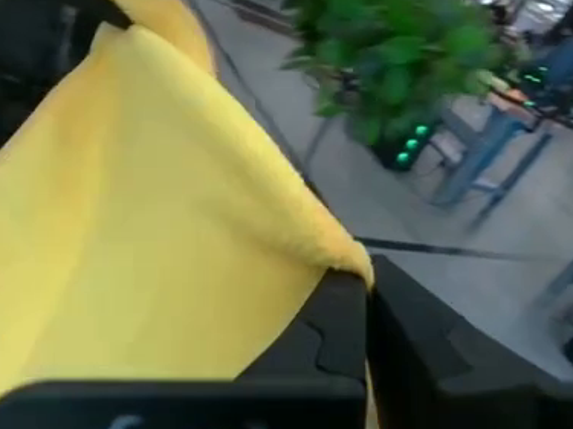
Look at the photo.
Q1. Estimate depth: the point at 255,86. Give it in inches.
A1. Roughly 139.9 in.

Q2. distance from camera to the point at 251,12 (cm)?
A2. I'd estimate 459.8 cm.

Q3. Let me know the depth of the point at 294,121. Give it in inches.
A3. It's about 133.7 in away.

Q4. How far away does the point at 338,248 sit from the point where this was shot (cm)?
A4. Maybe 10.7 cm.

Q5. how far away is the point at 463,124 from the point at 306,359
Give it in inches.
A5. Roughly 147.5 in in a straight line.

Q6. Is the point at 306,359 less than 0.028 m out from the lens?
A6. No.

